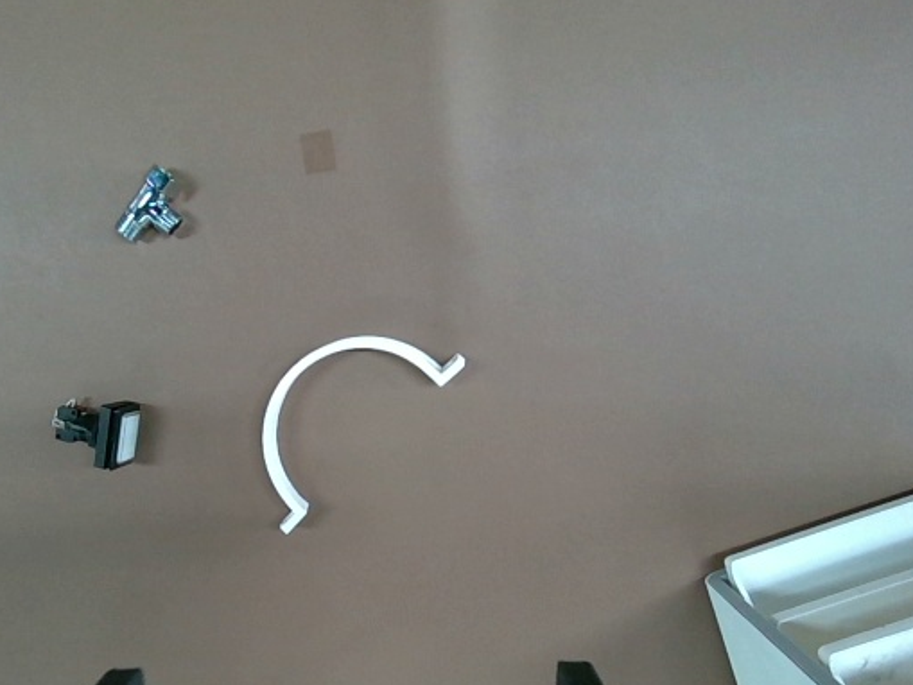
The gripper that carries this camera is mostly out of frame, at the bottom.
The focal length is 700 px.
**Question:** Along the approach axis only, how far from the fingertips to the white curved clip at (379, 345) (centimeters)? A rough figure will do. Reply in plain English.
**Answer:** Moving straight along its axis, the tool tip reaches the level of the white curved clip at (379, 345) after 39 centimeters.

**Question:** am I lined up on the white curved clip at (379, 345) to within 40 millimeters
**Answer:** No.

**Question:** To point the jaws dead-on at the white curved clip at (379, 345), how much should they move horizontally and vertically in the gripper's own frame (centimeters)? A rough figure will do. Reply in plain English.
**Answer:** The in-plane displacement from the gripper axis to the white curved clip at (379, 345) amounts to 1 centimeter to the left and 8 centimeters up.

